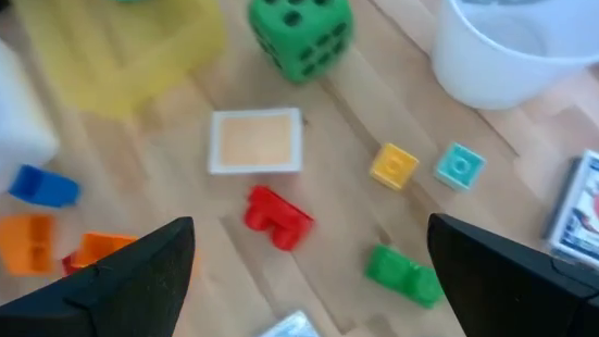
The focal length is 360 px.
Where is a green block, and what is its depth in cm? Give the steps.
Location: (408, 278)
Opposite edges: (397, 292), (413, 262)
Size in pixels = sqrt((413 - 397)^2 + (292 - 262)^2) = 34 px
Physical size ≈ 2.9 cm
Distance = focal length * physical size / size in pixels = 360 * 2.9 / 34 = 30.7 cm
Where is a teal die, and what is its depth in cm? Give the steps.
Location: (460, 165)
Opposite edges: (448, 185), (470, 150)
Size in pixels = sqrt((470 - 448)^2 + (185 - 150)^2) = 41 px
Physical size ≈ 3.7 cm
Distance = focal length * physical size / size in pixels = 360 * 3.7 / 41 = 32.5 cm
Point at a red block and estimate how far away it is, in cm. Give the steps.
Location: (272, 215)
Opposite edges: (249, 201), (302, 238)
Size in pixels = sqrt((302 - 249)^2 + (238 - 201)^2) = 65 px
Physical size ≈ 5.9 cm
Distance = focal length * physical size / size in pixels = 360 * 5.9 / 65 = 32.7 cm
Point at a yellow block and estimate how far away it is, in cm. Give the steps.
Location: (395, 162)
Opposite edges: (377, 157), (409, 176)
Size in pixels = sqrt((409 - 377)^2 + (176 - 157)^2) = 37 px
Physical size ≈ 3.3 cm
Distance = focal length * physical size / size in pixels = 360 * 3.3 / 37 = 32.1 cm
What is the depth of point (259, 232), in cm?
35.2
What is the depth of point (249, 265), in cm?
34.6
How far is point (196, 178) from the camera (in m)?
0.375
